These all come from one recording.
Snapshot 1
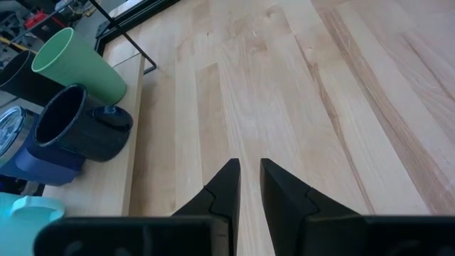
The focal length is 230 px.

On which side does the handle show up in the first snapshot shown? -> Left.
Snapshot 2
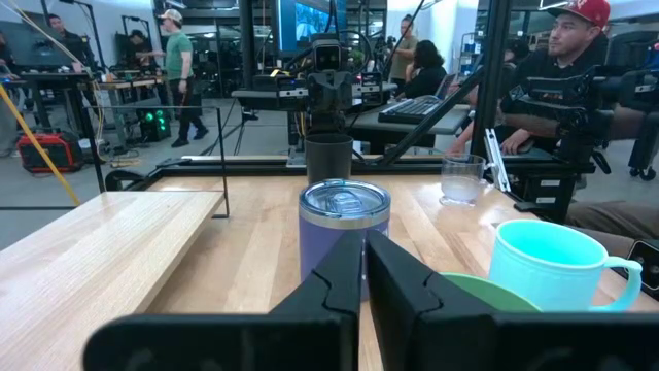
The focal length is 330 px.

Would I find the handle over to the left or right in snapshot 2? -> Right.
